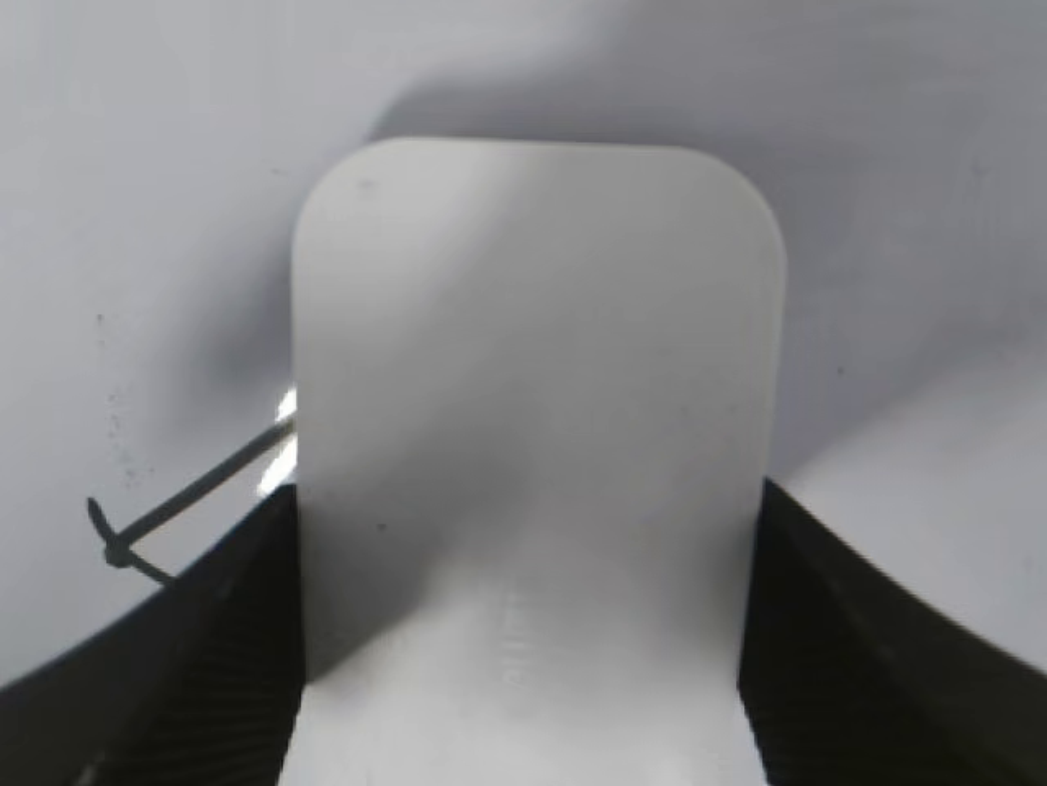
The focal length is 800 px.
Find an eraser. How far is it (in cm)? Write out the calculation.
Location: (532, 459)
Edges: (299, 460), (765, 470)
Span in the image = sqrt((765 - 299)**2 + (470 - 460)**2) = 466 px
Real span ~ 6.3 cm
Depth = focal length * real span / span in the image = 800 * 6.3 / 466 = 10.8 cm
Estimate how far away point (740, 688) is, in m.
0.11
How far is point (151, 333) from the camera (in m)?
0.14
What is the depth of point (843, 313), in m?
0.14
